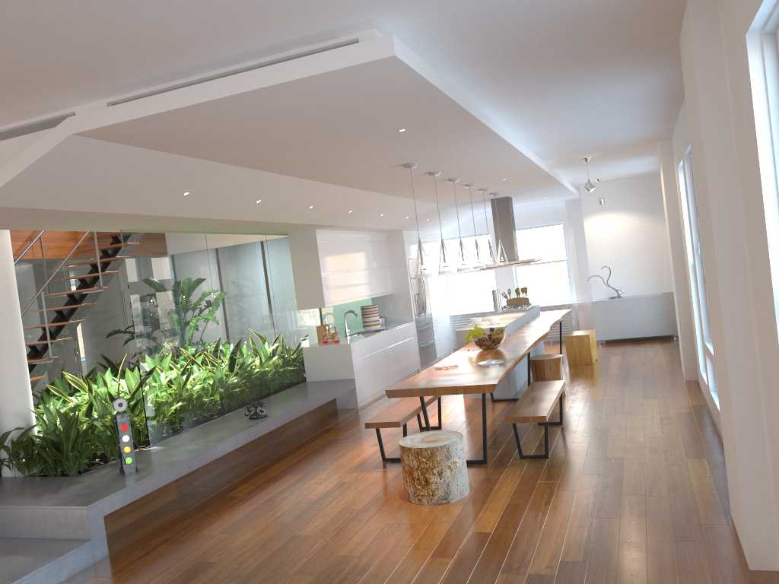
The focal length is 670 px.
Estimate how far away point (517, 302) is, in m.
10.599
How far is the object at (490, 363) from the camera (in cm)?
596.4
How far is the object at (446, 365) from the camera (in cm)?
615.7
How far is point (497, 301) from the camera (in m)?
9.778
